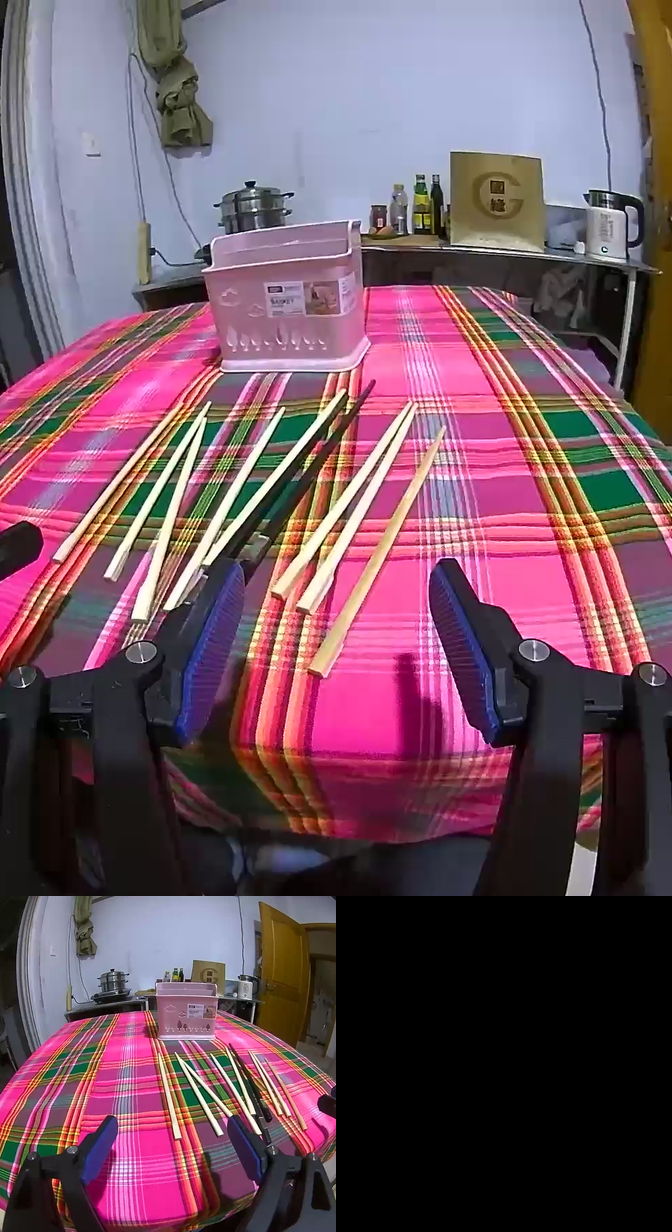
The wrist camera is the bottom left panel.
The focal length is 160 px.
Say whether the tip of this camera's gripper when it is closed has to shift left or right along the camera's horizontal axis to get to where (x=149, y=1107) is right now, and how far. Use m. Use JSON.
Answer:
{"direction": "left", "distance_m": 0.026}

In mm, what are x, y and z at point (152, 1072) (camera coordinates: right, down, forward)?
(-26, 14, 261)

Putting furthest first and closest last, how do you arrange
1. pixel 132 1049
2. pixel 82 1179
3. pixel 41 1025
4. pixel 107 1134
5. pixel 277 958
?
pixel 277 958
pixel 41 1025
pixel 132 1049
pixel 107 1134
pixel 82 1179

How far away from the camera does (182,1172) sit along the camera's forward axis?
119 mm

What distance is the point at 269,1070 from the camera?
0.259 meters

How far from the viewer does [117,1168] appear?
120 mm

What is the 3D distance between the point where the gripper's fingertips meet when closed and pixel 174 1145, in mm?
42

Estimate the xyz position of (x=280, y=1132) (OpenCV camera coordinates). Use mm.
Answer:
(135, 80, 143)

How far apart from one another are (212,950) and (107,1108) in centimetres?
185.8

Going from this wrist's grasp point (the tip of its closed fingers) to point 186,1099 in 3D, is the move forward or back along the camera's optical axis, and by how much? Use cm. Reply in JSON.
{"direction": "forward", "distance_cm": 7.6}

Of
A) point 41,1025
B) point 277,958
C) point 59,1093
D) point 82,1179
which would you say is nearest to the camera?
point 82,1179

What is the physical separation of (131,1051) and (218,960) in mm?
1711

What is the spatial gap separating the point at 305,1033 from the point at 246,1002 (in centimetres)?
217.3

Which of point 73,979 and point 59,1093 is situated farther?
point 73,979

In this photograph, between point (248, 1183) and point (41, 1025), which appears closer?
point (248, 1183)

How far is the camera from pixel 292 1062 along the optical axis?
0.939ft

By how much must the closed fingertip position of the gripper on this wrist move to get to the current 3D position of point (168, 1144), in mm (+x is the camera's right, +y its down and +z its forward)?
(-2, 38, 18)

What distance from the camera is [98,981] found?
4.781ft

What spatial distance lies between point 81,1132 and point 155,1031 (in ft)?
1.108

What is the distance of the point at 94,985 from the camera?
1.471 metres

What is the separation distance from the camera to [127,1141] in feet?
0.486

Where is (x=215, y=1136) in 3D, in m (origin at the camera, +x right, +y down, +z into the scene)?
(0.050, 0.077, 0.151)

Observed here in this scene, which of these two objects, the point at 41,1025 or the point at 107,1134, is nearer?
the point at 107,1134

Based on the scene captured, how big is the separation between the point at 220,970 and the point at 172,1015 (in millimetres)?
1106

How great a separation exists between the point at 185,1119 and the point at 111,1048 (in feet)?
0.813

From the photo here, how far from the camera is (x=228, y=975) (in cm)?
152.7

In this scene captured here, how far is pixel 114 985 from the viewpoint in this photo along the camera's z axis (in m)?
1.244
